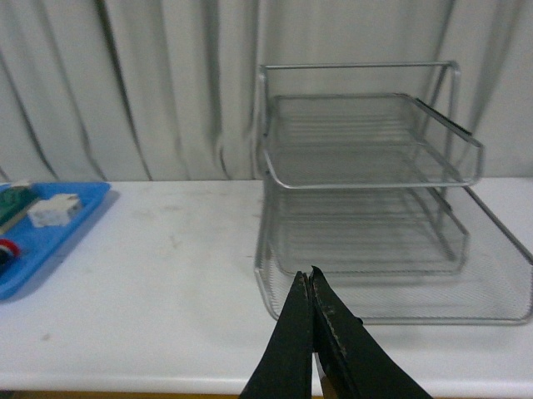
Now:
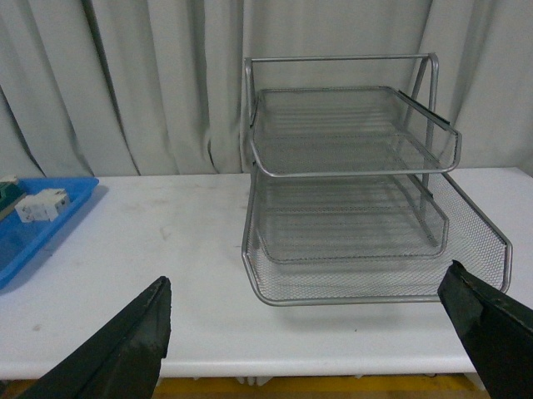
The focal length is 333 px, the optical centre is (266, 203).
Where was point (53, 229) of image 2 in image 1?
[65, 235]
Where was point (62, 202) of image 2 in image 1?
[74, 207]
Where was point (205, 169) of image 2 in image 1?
[217, 176]
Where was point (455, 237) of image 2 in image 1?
[476, 253]
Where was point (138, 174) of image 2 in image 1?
[150, 179]
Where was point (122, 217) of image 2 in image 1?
[133, 223]
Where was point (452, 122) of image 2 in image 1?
[473, 131]
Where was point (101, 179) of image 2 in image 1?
[113, 184]
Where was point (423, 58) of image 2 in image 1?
[443, 66]
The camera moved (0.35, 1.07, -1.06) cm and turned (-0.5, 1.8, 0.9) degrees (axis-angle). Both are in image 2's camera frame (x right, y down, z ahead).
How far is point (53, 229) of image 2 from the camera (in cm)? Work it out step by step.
In image 1: (65, 235)
Lens distortion: small
Corrected for the turn = (65, 235) rotated by (0.5, -1.8, -0.9) degrees = (51, 236)
Disparity in y = 236 − 229 = 7 px, too small to triangulate
Estimated depth ≈ 54.8 cm
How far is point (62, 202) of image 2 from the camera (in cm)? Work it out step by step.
In image 1: (74, 207)
Lens distortion: small
Corrected for the turn = (74, 207) rotated by (0.5, -1.8, -0.9) degrees = (60, 207)
Disparity in y = 207 − 202 = 5 px, too small to triangulate
Estimated depth ≈ 59.6 cm
